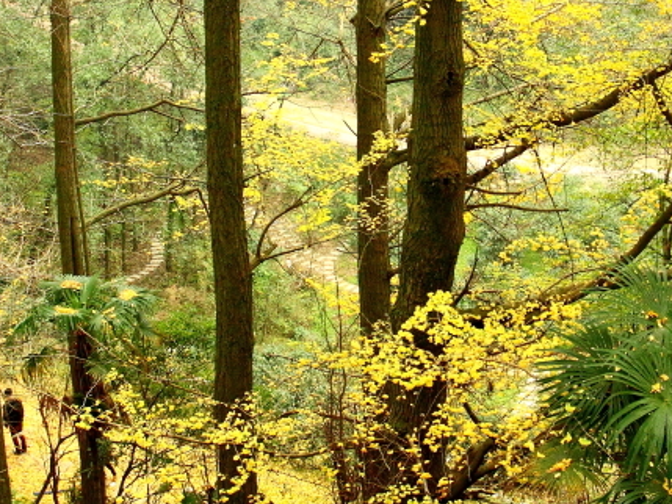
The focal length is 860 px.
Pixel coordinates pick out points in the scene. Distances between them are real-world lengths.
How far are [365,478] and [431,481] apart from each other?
1.34 ft

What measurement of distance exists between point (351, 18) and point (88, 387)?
3937mm

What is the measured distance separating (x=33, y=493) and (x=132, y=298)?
5178 millimetres

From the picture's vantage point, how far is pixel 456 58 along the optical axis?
16.2ft

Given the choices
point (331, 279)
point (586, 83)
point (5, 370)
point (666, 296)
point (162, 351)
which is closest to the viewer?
point (666, 296)

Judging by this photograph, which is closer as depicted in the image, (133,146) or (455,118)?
(455,118)

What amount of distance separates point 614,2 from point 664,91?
128 cm

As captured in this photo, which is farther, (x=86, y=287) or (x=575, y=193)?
(x=575, y=193)

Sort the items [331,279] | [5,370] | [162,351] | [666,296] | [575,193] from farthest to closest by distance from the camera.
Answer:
[331,279] → [575,193] → [162,351] → [5,370] → [666,296]

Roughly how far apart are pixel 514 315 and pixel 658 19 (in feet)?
10.9

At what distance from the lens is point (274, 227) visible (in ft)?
51.2

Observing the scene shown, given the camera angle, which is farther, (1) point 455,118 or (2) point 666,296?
(1) point 455,118

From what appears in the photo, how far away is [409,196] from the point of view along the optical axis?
210 inches

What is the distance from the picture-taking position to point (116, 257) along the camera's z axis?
17649 mm

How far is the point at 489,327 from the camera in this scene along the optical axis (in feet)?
15.1

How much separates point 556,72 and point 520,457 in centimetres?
276

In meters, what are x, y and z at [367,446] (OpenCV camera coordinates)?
(0.19, 1.06, 4.91)

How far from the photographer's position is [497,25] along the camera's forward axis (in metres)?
6.24

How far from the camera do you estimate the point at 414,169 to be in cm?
516

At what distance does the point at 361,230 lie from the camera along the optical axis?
6.71m

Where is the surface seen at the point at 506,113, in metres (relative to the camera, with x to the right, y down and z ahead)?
(1.28, -1.04, 6.26)

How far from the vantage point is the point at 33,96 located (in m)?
17.6

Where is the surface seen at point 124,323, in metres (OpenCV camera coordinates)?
(-1.58, 0.51, 6.73)
